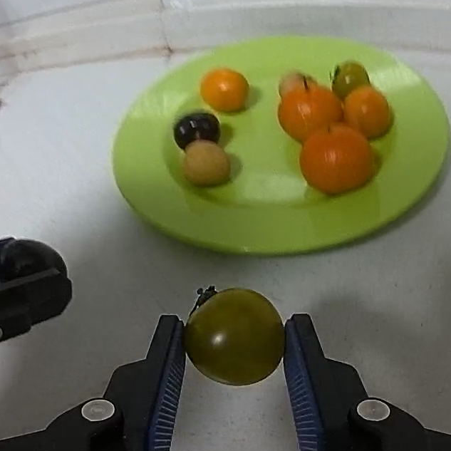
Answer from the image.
Operator: If the camera were centred on the orange at pixel (335, 158) and should pan to centre the green tomato at pixel (233, 338), which pan direction would be an error, right or left?
Robot: Right
Operator: If the orange at pixel (335, 158) were pushed toward the right edge of the photo, would it get horizontally farther from the green tomato at pixel (233, 338)?
Robot: Yes
Operator: A rangefinder aimed at the green tomato at pixel (233, 338) accidentally measured the orange at pixel (335, 158) instead. Is the resulting reading for the green tomato at pixel (233, 338) too low or too high?
Robot: Too high
